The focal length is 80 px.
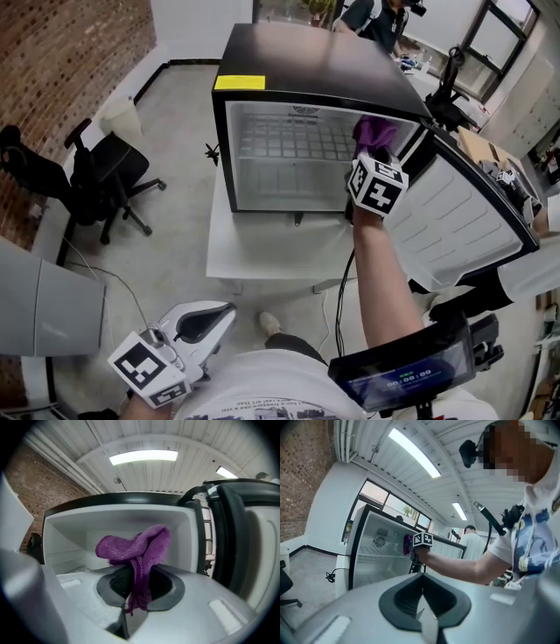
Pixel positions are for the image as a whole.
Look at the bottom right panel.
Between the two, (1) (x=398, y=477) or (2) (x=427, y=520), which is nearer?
(1) (x=398, y=477)

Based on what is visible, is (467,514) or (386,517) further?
(467,514)

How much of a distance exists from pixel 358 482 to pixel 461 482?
2.73 metres

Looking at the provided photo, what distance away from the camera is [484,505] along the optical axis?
192.0cm

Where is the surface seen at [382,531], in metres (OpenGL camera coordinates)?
(-0.269, 0.007, -0.514)

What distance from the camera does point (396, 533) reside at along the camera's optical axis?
605mm

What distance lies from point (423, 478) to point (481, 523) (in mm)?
3233

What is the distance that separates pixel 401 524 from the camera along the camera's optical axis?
40.2 cm

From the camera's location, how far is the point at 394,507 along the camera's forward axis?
107.33 inches

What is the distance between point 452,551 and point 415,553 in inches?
13.38

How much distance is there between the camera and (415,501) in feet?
9.74

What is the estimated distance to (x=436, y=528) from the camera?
413.2cm

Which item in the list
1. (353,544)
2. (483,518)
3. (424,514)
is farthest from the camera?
(424,514)

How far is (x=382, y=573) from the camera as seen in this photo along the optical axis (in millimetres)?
524

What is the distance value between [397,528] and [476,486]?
6.815 ft

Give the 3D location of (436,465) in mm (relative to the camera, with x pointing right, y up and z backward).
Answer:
(355, 1469, -1366)

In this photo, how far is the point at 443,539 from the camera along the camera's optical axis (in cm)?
54.9
